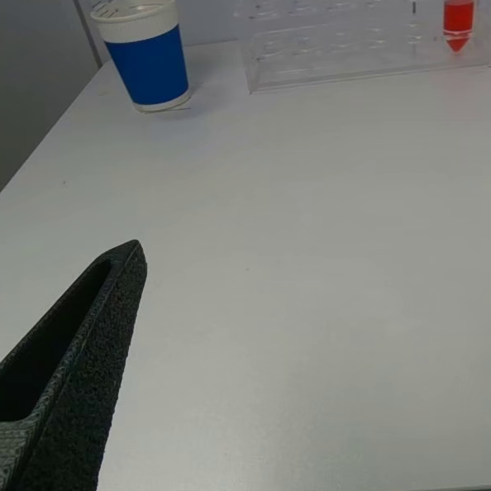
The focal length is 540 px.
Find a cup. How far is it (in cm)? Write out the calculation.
Position in the image: (137, 19)
Edges: (111, 58), (182, 47)
Apparent size = √((182 - 111)² + (58 - 47)²) = 72 px
Actual size ≈ 6.7 cm
Depth = focal length × actual size / apparent size = 540 × 6.7 / 72 = 50.2 cm
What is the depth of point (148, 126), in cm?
51.3
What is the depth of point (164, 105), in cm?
53.1
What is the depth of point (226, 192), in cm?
40.2
